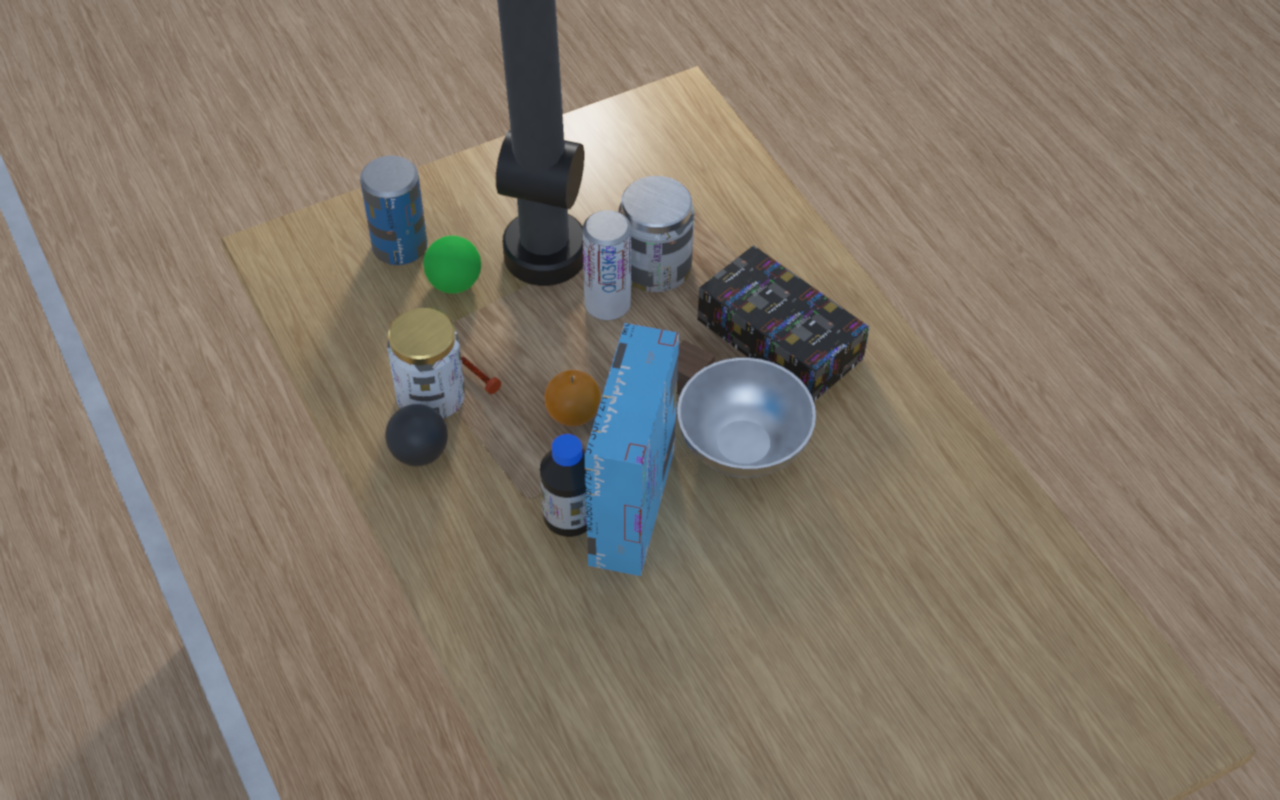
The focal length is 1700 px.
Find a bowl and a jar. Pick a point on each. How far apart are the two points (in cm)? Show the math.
Bowl: pixel (746, 417), depth ≈ 186.3 cm
Jar: pixel (426, 361), depth ≈ 177.6 cm
Difference in the image plane ≈ 34.5 cm
Depth difference = 186.3 - 177.6 = 8.7 cm
Straight-line distance = sqrt(difference in the image plane^2 + depth difference^2) = sqrt(34.5^2 + 8.7^2) = 35.6 cm
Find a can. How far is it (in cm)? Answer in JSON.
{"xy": [607, 264], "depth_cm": 186.8}
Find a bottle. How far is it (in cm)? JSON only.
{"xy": [564, 487], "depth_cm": 170.4}
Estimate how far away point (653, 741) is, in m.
1.634
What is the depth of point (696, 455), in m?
1.787
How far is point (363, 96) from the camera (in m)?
3.368
